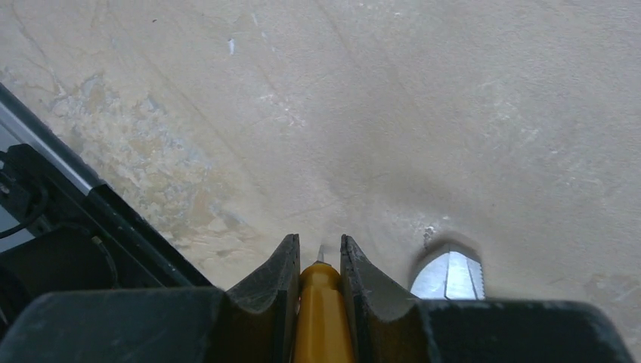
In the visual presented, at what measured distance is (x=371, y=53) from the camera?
0.154 meters

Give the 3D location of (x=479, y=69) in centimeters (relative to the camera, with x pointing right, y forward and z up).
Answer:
(6.7, 14.3, 5.1)

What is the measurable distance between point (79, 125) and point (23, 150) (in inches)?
2.76

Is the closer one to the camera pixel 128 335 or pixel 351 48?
pixel 128 335

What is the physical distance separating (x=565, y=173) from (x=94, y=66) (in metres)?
0.271

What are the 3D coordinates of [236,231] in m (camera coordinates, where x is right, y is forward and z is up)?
(-0.059, 0.215, -0.029)

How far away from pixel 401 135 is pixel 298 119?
0.054 meters

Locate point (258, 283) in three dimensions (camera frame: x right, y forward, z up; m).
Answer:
(-0.018, 0.087, -0.026)

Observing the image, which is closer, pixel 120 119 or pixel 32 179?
pixel 120 119

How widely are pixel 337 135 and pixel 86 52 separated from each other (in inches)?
6.73

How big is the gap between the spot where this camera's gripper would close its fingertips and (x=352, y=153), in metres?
0.053

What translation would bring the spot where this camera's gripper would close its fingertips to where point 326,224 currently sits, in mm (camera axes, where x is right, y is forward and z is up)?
(2, 44, 4)

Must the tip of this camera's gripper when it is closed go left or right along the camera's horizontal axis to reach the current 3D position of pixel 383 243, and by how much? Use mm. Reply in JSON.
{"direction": "right", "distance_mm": 34}

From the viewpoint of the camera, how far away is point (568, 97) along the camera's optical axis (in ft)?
0.448

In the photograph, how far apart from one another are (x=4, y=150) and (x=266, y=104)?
0.819 ft

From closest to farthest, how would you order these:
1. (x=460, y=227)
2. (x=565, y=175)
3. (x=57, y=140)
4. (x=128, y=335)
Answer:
(x=128, y=335)
(x=565, y=175)
(x=460, y=227)
(x=57, y=140)

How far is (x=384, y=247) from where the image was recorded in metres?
0.186

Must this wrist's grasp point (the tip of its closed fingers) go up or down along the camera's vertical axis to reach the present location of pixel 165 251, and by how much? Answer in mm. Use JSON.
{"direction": "down", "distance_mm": 23}

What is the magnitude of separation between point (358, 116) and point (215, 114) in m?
0.085

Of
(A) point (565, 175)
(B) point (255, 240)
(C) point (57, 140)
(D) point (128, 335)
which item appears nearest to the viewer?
(D) point (128, 335)

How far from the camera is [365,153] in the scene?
0.171m

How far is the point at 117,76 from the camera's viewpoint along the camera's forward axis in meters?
0.203

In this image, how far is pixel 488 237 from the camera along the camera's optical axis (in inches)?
6.53

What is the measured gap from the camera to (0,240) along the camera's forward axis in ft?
0.878

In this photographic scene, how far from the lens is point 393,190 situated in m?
0.173

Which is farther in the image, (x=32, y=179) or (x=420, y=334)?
(x=32, y=179)

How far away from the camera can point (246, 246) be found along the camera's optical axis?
0.217 metres
